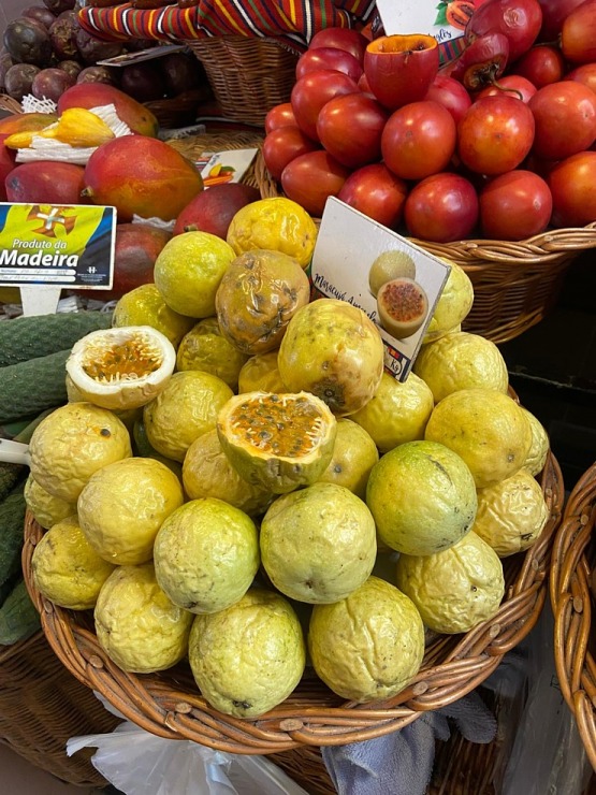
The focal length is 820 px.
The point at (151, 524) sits 48.2 cm from the camera.
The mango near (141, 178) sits 84.5 cm from the camera.
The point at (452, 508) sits 46.9 cm from the camera.
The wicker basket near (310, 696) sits 50.3 cm from the camera.
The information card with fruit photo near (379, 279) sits 52.5 cm from the camera.
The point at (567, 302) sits 82.2 cm from the camera.
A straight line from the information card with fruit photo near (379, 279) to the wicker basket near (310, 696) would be 26.3 cm long.
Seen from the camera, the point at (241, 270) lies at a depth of 51.5 cm.
